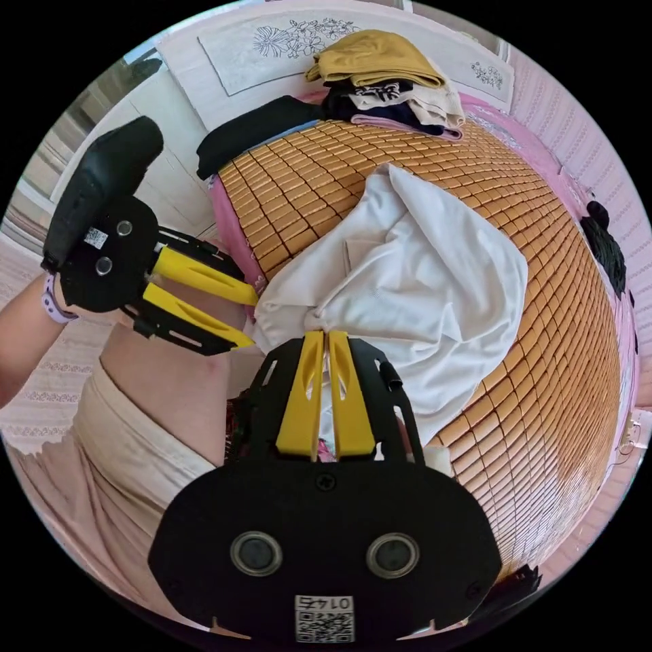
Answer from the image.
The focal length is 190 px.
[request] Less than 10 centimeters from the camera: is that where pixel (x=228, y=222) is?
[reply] no
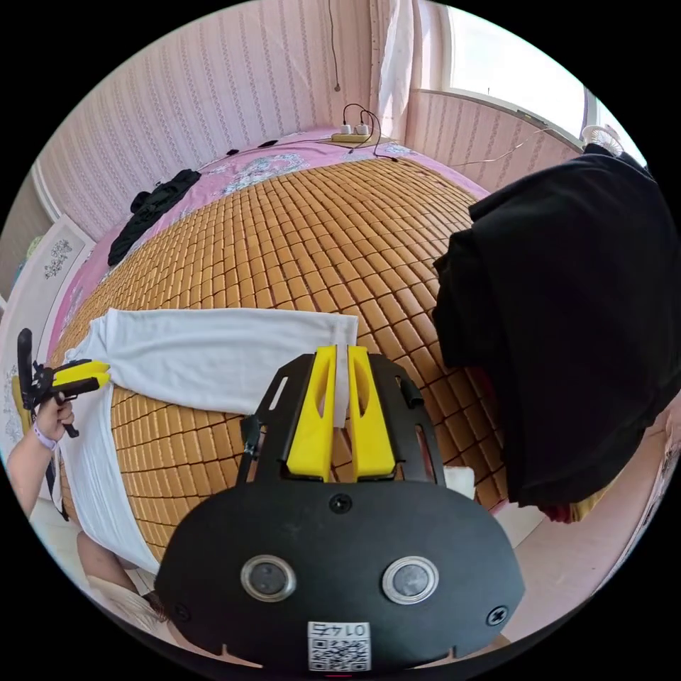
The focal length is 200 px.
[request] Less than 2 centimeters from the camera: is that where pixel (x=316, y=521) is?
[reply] no
